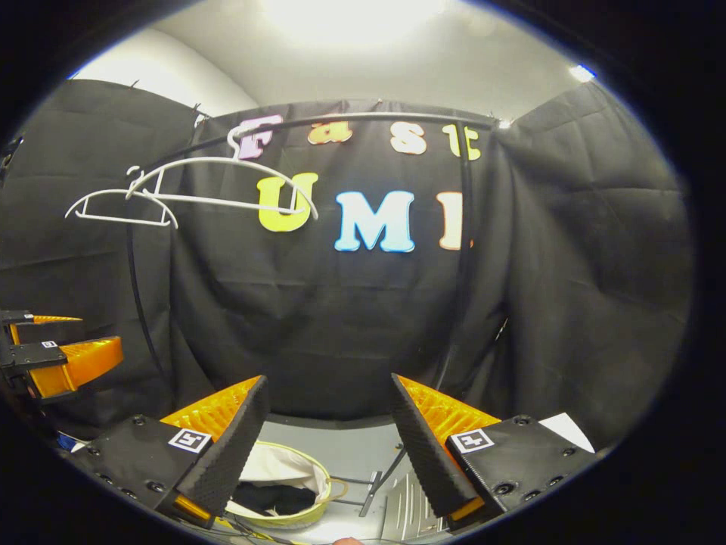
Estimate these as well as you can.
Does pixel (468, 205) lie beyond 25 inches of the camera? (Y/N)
N
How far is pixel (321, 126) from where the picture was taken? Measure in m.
about 1.015 metres
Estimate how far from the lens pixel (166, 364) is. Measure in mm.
about 804 millimetres
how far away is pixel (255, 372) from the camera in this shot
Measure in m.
about 0.993 metres
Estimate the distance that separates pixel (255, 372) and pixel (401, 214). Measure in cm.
about 107.1 centimetres
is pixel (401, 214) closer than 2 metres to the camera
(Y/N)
Y
